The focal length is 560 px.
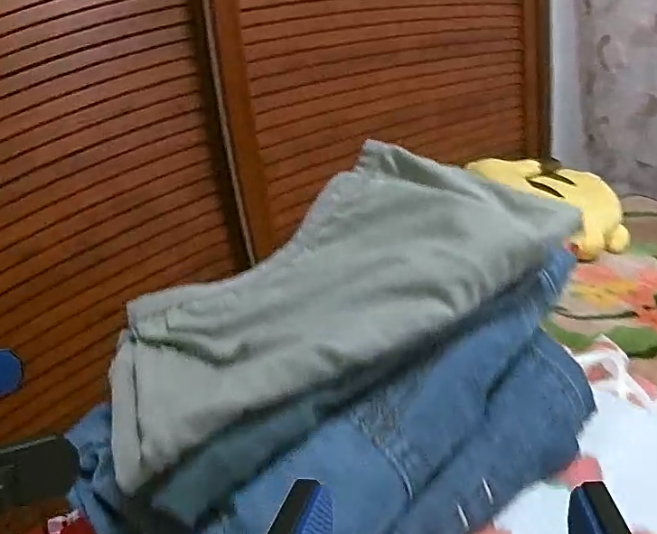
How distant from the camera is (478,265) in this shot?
261mm

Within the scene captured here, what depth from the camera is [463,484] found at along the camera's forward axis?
0.262 metres

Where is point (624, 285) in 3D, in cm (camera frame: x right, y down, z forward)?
(50.8, 2.1, 89.7)

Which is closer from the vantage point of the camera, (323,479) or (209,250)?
(323,479)

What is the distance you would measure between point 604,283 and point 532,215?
0.717 m

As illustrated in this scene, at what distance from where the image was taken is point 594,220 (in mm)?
978

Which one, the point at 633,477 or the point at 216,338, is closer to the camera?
the point at 216,338

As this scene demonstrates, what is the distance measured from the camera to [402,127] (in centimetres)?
91.1

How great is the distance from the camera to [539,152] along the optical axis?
1187 mm

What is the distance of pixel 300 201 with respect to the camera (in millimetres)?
821

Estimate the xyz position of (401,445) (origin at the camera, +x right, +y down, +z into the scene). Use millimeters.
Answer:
(30, 76, 235)

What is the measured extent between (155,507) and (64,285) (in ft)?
1.716

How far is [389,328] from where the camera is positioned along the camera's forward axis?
0.239m

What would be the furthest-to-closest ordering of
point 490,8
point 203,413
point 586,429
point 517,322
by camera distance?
point 490,8
point 586,429
point 517,322
point 203,413

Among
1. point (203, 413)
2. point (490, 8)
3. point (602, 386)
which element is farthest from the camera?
point (490, 8)

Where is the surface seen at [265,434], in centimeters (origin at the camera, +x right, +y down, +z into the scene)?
(-2.6, 6.4, 21.8)

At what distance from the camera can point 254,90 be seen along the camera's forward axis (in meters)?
0.723

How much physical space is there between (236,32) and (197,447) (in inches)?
23.45

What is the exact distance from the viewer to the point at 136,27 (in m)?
0.627

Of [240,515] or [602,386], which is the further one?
[602,386]

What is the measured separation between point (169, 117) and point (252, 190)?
0.149m

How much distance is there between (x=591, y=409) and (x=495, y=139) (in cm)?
84.8

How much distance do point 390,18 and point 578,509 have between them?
33.64 inches
